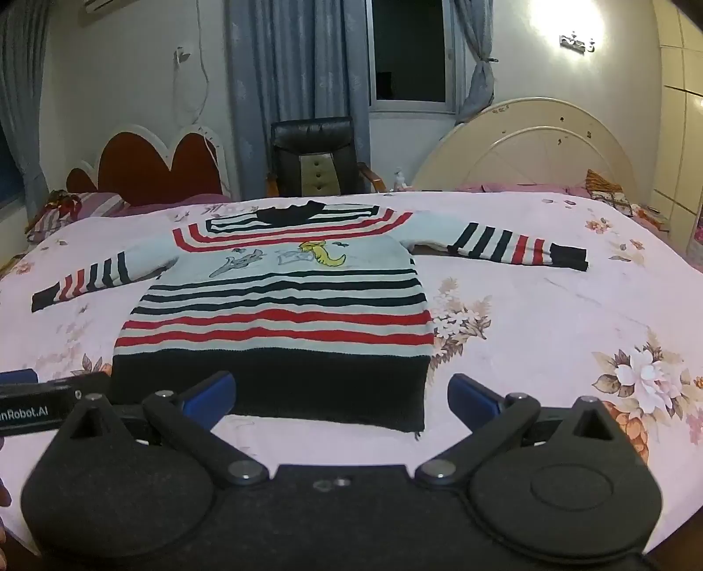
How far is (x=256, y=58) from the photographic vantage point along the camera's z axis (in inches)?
55.18

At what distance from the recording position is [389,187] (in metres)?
1.957

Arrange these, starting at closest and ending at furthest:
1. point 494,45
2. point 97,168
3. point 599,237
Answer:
1. point 599,237
2. point 494,45
3. point 97,168

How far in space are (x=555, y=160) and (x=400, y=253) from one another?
196.4cm

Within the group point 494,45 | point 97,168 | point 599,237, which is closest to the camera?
point 599,237

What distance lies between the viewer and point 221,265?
1.778ft

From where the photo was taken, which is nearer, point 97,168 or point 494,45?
point 494,45

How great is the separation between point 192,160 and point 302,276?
1.750m

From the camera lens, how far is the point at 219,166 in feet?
5.881

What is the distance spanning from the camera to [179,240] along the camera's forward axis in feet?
2.081

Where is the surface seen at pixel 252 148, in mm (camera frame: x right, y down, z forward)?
(-534, -867, 1697)

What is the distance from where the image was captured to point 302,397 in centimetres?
31.1

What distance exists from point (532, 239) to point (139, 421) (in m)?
0.671

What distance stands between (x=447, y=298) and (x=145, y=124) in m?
2.188

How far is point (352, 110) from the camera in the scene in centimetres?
158.6

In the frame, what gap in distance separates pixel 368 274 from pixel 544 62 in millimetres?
2121

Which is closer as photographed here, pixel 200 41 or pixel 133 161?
pixel 200 41

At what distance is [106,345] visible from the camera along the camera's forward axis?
375 mm

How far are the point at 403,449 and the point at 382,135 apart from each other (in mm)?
1906

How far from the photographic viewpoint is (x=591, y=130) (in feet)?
5.111

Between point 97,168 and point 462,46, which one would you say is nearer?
point 462,46

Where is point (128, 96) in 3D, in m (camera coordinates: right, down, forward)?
(-1.433, -1.340, 1.501)

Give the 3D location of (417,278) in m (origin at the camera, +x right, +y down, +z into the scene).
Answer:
(0.106, -0.031, 0.475)
